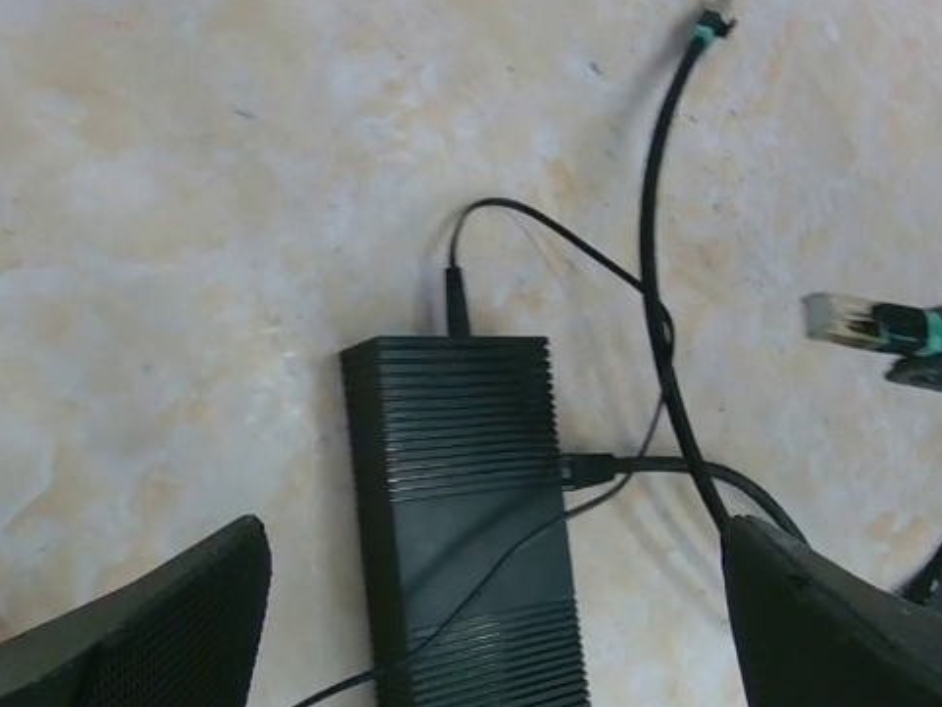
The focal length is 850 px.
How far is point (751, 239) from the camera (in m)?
0.394
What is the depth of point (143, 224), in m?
0.250
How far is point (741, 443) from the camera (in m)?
0.374
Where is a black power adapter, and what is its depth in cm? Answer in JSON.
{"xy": [480, 688], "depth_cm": 26.1}
